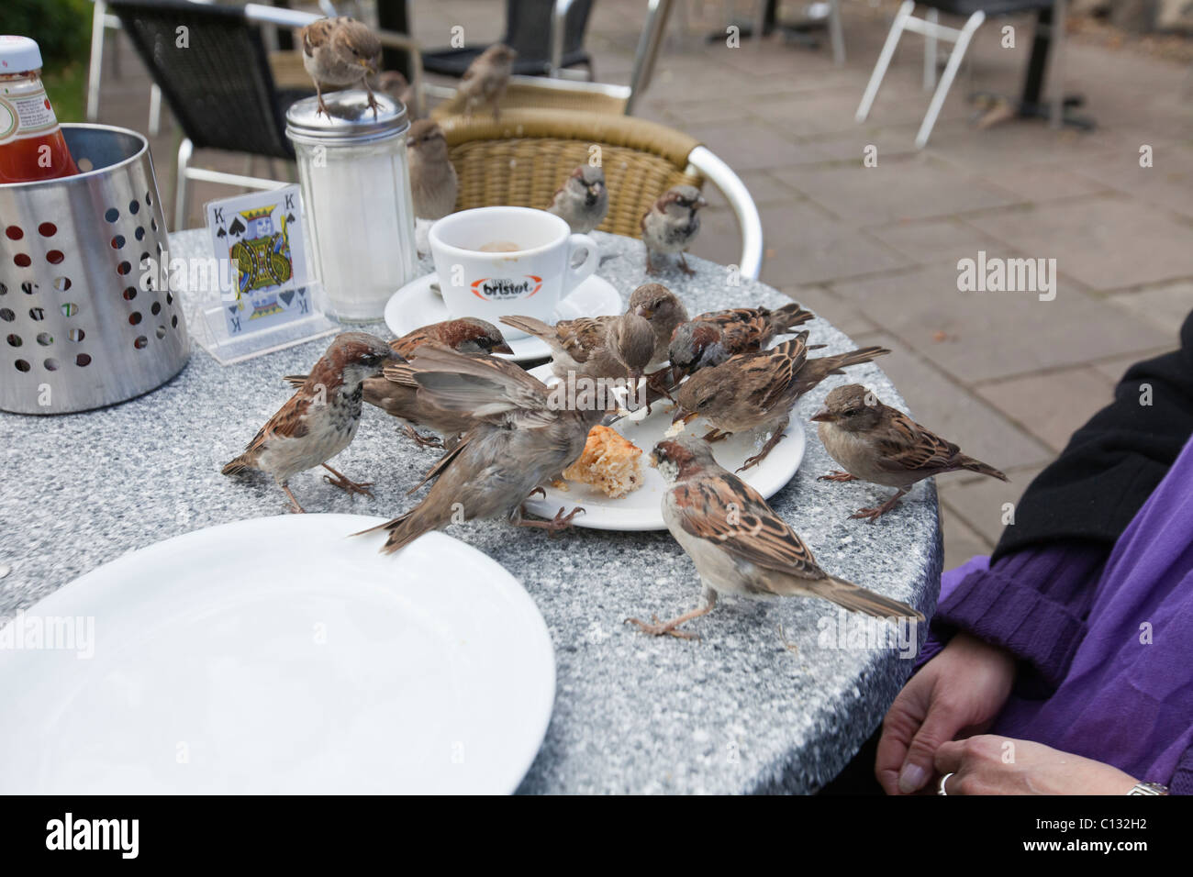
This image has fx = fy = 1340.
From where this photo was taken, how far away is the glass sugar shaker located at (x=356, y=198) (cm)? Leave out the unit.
85.3

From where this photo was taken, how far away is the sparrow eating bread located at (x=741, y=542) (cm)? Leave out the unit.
63.7

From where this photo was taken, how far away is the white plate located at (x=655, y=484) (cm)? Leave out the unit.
73.3

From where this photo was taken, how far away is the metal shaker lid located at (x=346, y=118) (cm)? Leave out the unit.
83.2

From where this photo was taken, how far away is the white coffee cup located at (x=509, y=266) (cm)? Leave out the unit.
80.3

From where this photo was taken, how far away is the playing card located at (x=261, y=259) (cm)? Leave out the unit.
82.7

